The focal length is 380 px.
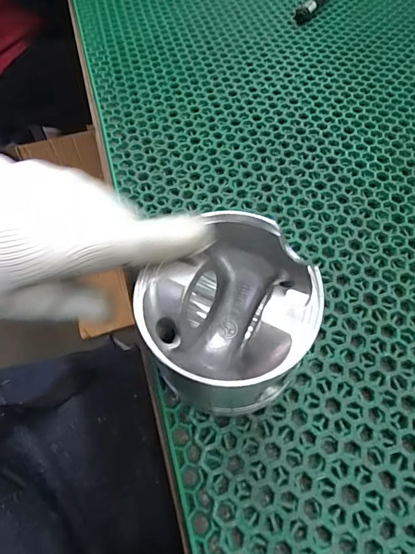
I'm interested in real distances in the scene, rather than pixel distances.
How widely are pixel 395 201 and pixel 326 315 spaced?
115 millimetres

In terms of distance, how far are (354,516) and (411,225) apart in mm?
192

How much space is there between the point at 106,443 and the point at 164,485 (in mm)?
68

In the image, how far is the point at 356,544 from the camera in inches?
7.79

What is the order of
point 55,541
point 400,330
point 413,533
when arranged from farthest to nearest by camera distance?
point 55,541 → point 400,330 → point 413,533

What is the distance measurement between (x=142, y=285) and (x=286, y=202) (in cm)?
15.6

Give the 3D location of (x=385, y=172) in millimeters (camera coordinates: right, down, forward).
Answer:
(147, -87, 305)

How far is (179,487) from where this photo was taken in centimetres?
21.5

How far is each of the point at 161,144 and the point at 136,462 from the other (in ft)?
0.99

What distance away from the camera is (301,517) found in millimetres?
204

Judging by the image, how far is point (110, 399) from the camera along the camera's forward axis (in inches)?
16.26

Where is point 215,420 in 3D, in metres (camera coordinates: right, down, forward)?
(0.005, 0.081, 0.227)

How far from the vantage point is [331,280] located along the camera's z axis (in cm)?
26.3

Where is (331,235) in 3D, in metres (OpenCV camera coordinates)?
(0.092, -0.031, 0.280)

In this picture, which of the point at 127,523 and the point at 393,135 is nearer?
the point at 393,135

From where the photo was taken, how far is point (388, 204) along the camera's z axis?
29.0 cm

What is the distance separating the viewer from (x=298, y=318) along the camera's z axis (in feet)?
0.58

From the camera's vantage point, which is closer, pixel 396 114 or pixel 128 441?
pixel 396 114

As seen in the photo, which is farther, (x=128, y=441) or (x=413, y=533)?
(x=128, y=441)

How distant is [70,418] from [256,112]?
0.35m

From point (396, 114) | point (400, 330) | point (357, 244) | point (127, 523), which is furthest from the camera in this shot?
point (127, 523)

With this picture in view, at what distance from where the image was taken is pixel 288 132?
13.09 inches

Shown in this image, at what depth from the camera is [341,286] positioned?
261 millimetres
